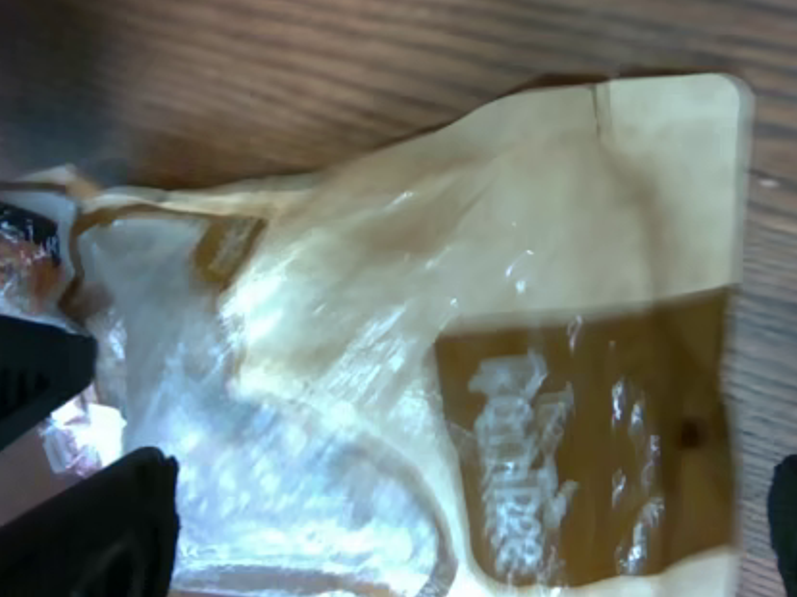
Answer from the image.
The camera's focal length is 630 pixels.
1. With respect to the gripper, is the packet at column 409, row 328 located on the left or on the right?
Left.
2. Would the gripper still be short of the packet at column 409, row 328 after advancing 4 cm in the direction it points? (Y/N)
Y.
